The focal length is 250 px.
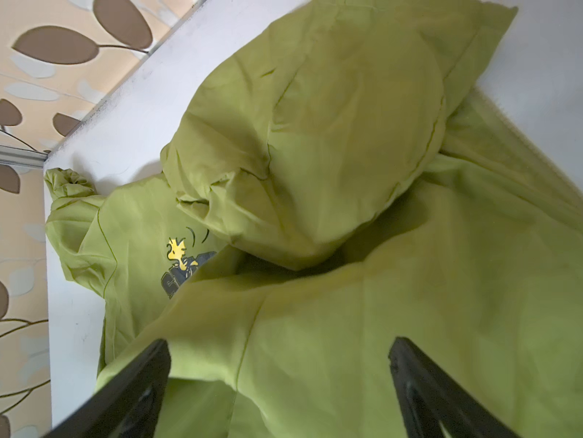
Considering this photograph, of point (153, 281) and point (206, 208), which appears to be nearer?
point (206, 208)

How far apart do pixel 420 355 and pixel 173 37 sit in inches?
17.93

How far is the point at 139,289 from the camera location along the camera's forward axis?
342 millimetres

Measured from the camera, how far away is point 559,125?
15.5 cm

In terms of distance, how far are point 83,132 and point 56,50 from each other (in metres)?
0.154

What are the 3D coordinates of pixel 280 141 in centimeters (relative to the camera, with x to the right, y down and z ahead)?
(-0.7, -4.9, 16.5)

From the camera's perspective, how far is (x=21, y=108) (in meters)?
0.471

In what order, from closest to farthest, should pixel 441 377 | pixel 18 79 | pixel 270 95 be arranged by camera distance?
pixel 441 377
pixel 270 95
pixel 18 79

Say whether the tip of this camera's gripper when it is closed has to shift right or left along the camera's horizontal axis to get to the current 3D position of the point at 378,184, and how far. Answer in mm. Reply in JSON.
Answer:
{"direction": "right", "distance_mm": 57}

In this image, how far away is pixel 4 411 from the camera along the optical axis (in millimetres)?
537

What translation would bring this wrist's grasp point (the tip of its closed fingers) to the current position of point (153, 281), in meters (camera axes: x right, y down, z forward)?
(-0.185, 0.032, 0.235)

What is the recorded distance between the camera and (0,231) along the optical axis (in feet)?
1.884

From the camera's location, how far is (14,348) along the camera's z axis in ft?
1.846

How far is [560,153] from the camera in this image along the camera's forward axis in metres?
0.155

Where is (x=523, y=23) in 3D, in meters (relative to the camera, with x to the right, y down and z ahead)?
(0.150, -0.119, 0.164)

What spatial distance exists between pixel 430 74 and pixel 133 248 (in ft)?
1.268

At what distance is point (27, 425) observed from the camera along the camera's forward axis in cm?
56.2

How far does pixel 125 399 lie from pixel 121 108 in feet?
1.607

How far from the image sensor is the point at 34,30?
33.6cm

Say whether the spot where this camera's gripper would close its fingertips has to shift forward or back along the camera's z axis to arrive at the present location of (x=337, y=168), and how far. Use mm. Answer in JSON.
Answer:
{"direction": "forward", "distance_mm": 59}

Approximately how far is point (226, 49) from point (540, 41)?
0.952ft

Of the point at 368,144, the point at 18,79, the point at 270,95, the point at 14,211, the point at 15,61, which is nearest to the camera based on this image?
the point at 368,144

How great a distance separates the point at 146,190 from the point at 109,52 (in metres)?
0.273

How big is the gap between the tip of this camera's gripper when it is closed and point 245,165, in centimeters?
11.4

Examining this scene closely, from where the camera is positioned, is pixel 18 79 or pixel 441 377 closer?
pixel 441 377

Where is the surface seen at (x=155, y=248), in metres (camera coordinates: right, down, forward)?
(-0.184, 0.036, 0.321)
